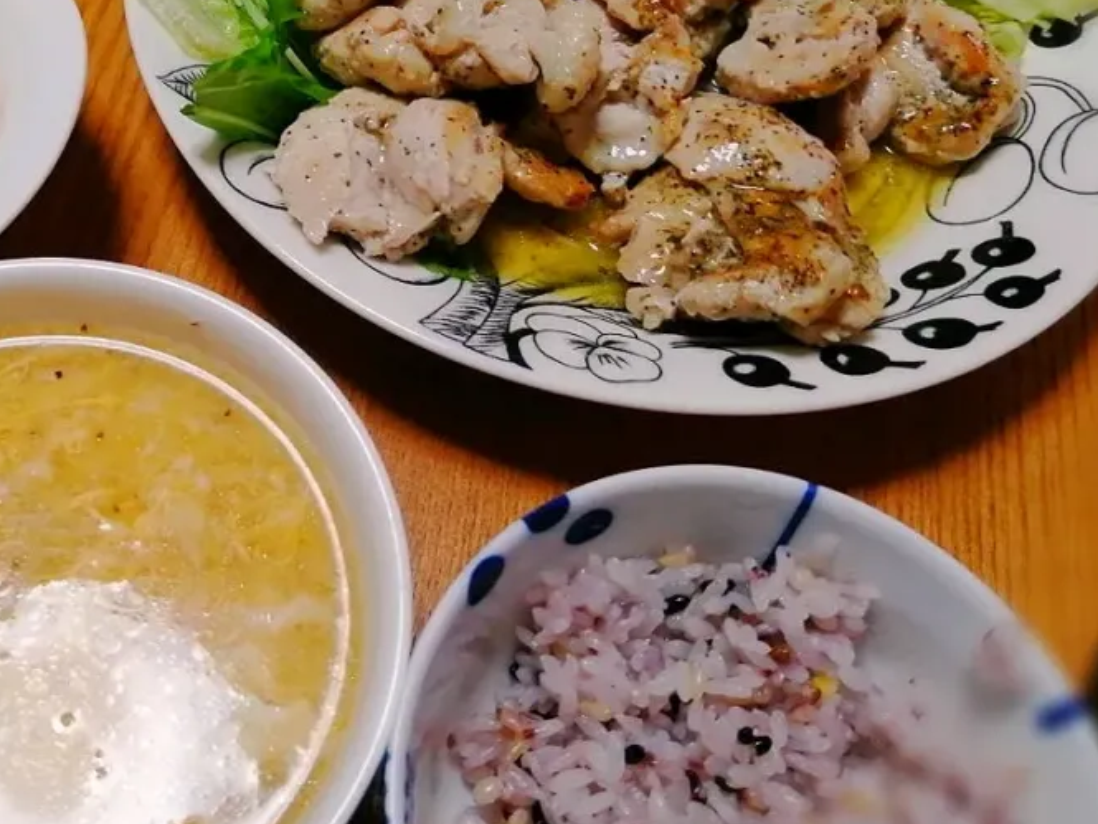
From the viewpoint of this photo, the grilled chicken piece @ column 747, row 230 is 38.6 centimeters away.
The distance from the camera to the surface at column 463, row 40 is 40.4 centimeters.
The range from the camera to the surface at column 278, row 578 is 30.9 centimeters.
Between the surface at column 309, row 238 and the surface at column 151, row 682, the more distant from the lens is the surface at column 309, row 238.
